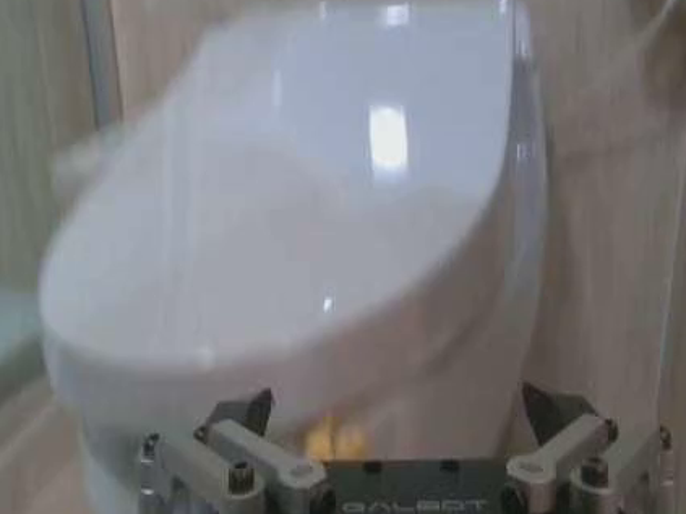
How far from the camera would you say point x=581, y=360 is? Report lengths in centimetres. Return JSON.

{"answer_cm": 92.0}

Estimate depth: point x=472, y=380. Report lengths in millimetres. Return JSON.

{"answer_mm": 389}

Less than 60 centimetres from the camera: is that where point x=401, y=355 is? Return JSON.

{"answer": true}

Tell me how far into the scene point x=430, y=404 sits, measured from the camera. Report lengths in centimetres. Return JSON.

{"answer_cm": 33.8}

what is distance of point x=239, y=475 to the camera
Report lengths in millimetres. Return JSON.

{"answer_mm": 126}

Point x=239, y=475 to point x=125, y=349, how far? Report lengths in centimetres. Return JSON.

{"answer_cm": 18.5}

